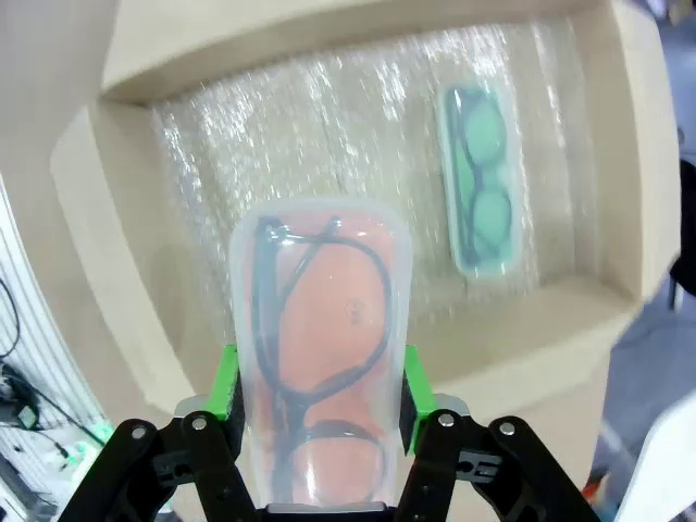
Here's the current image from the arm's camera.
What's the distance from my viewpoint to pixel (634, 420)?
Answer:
~163.9 cm.
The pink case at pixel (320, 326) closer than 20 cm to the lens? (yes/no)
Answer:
Yes.
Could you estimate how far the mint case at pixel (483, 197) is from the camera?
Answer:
~29.4 cm.
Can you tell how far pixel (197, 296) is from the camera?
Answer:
~28.5 cm.
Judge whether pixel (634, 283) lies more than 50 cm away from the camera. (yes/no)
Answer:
No.
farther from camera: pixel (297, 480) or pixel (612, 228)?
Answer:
Pixel (612, 228).
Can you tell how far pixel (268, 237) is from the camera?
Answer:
~12.3 cm.
